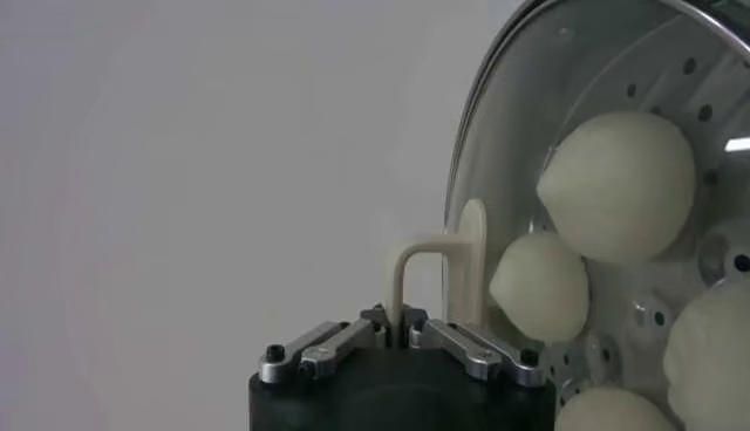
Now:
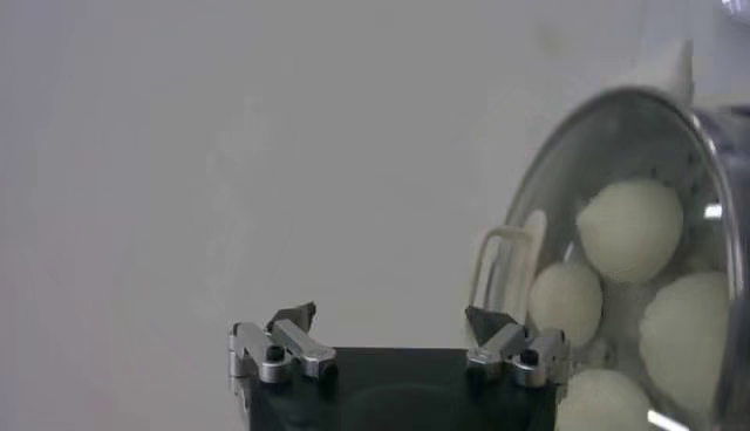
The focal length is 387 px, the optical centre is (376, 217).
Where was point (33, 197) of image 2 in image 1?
out of view
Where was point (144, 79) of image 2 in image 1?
out of view
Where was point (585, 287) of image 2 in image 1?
[557, 260]
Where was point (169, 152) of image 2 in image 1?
out of view
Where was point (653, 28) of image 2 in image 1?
out of view
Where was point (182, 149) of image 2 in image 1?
out of view
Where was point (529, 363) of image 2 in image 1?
on the gripper
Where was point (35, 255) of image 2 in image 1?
out of view
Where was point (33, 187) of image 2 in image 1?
out of view
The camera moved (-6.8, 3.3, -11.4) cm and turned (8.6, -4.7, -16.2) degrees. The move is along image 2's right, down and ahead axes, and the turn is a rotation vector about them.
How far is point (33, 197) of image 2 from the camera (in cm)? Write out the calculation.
In image 1: out of view, so can't triangulate
Depth ≈ 53.3 cm
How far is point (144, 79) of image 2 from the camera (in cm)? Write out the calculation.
In image 1: out of view, so can't triangulate
Depth ≈ 53.0 cm
